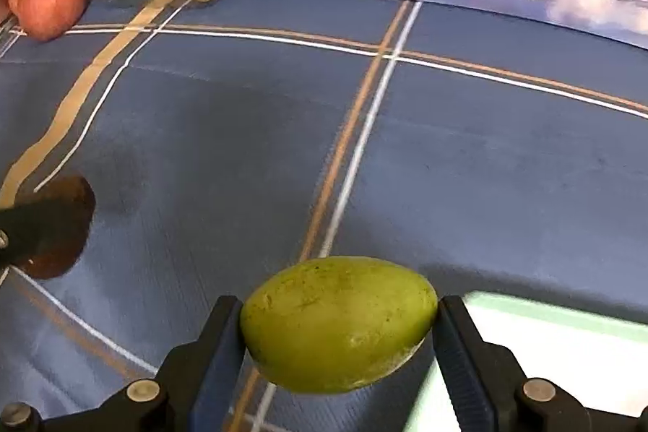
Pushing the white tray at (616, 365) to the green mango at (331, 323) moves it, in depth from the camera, closer
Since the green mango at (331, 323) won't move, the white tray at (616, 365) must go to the left in the image to meet it.
